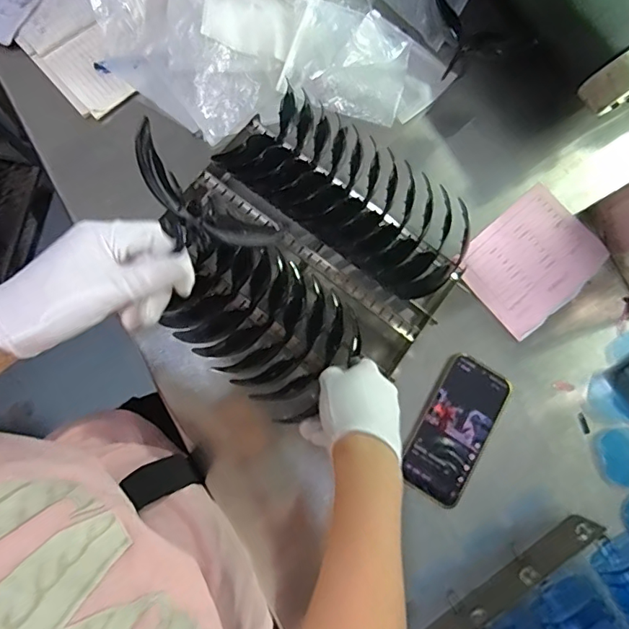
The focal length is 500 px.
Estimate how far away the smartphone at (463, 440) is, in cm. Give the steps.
Edge pixels: (483, 364), (422, 492)
Real size across the view ≈ 16.1 cm
Apparent size = √((483 − 422)² + (492 − 364)²) = 142 px
Depth = focal length × real size ÷ apparent size = 500 × 16.1 ÷ 142 = 56.7 cm
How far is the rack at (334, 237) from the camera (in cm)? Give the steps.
Edge pixels: (393, 152), (228, 380)
Real size across the view ≈ 31.6 cm
Apparent size = √((393 − 228)² + (380 − 152)²) = 281 px
Depth = focal length × real size ÷ apparent size = 500 × 31.6 ÷ 281 = 56.2 cm
